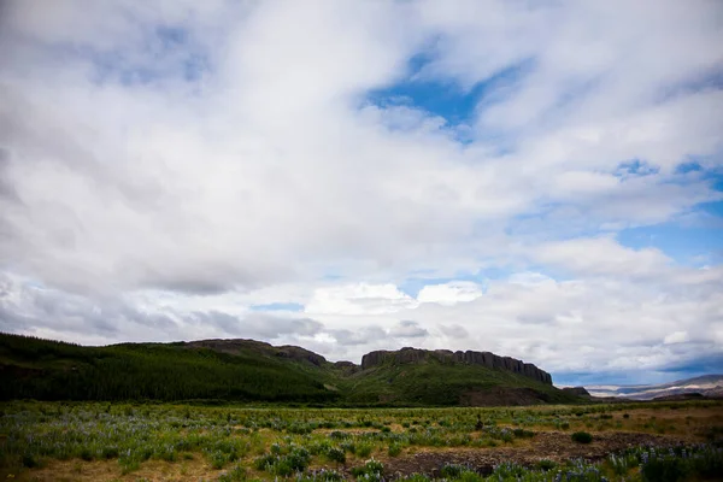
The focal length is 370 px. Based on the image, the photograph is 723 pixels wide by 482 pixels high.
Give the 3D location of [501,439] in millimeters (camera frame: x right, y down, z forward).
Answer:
(7446, 10514, 19859)

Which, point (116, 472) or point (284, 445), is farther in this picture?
point (284, 445)

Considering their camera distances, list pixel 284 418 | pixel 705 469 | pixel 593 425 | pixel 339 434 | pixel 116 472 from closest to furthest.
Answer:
pixel 705 469
pixel 116 472
pixel 339 434
pixel 593 425
pixel 284 418

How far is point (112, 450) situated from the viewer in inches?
601

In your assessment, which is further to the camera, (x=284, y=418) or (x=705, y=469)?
(x=284, y=418)

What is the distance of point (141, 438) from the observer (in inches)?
725

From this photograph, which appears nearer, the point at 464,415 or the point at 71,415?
the point at 71,415

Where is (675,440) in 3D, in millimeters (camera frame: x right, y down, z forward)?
(15288, 9712, 18234)

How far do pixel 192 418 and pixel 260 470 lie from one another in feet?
73.6

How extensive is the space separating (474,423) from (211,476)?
21988mm

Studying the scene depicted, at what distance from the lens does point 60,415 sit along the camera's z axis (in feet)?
95.1

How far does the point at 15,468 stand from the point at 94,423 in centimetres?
1275

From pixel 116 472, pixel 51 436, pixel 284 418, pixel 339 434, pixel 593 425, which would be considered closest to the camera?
pixel 116 472

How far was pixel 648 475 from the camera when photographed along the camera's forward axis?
9055 mm

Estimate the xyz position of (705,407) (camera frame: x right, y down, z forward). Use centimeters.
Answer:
(3302, 1602, 3594)

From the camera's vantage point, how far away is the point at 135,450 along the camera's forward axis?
15547 millimetres

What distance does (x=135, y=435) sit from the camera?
1908 centimetres

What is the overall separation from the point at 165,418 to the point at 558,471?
29516 millimetres

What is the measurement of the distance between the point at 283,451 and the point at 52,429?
43.7 feet

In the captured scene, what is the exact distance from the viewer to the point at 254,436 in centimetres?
2033

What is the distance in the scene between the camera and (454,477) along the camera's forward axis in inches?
453

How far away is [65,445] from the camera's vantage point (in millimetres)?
15352

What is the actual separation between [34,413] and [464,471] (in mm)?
32754
